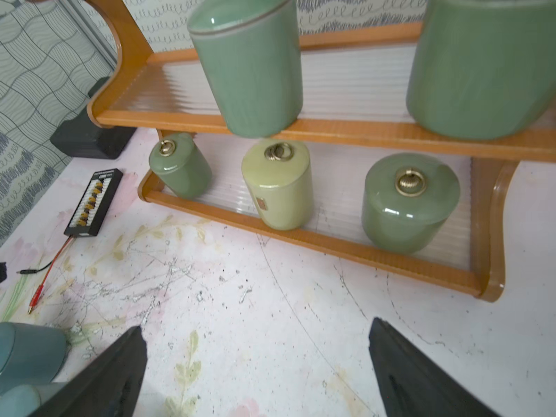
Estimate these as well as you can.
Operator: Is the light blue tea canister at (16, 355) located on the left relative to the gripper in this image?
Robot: Yes
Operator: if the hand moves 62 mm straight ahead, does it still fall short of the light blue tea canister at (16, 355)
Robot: Yes
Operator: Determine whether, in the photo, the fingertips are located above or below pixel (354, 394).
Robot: Above
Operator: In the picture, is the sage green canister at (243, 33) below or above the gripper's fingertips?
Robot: Above
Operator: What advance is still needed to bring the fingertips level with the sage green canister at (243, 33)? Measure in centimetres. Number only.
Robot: 11.7
